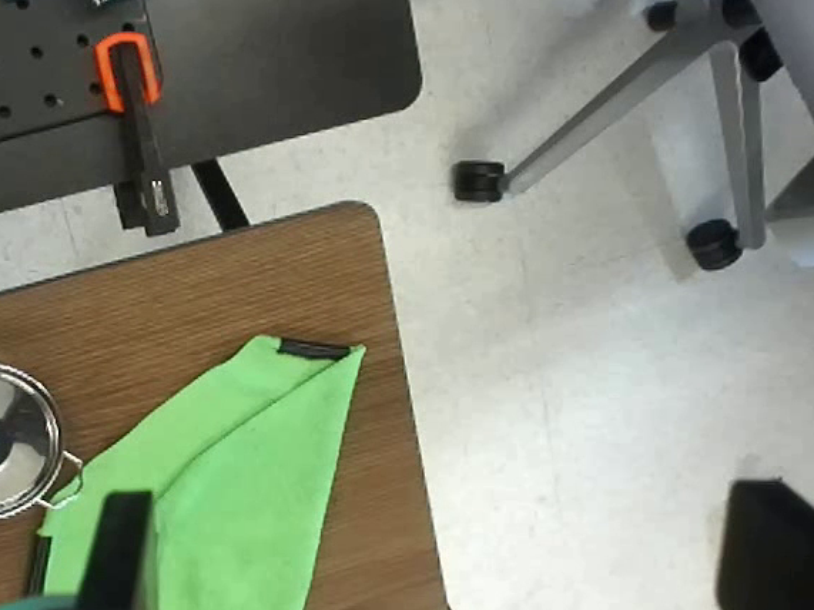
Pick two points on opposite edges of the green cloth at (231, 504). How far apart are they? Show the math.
Real span ~ 16.2 cm
Endpoints: (84, 470), (320, 525)
Span in the image = sqrt((320 - 84)**2 + (525 - 470)**2) = 242 px
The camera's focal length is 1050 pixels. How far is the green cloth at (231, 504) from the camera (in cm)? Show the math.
Distance from the camera = focal length * real span / span in the image = 1050 * 16.2 / 242 = 70.3 cm
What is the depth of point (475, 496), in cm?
149.9
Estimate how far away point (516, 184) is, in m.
1.340
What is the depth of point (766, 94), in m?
1.411
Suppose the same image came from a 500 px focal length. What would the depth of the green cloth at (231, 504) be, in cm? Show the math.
Distance from the camera = focal length * real span / span in the image = 500 * 16.2 / 242 = 33.5 cm
